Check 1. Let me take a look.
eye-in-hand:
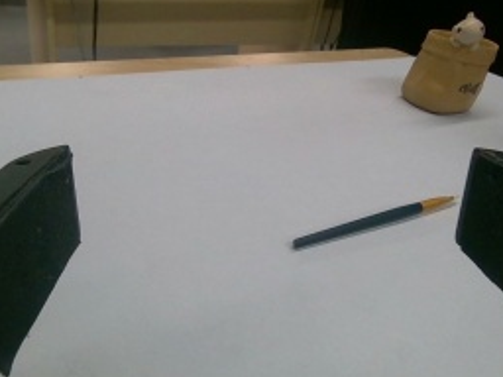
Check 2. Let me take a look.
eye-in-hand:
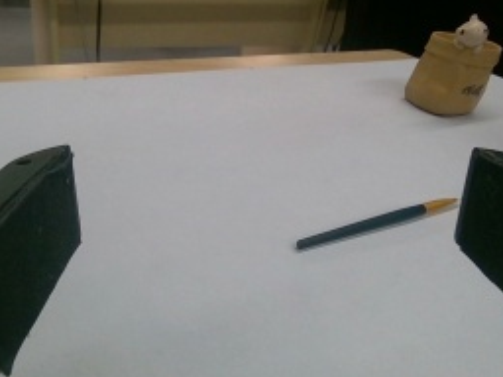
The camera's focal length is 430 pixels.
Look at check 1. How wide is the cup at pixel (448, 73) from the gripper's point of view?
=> 2.9in.
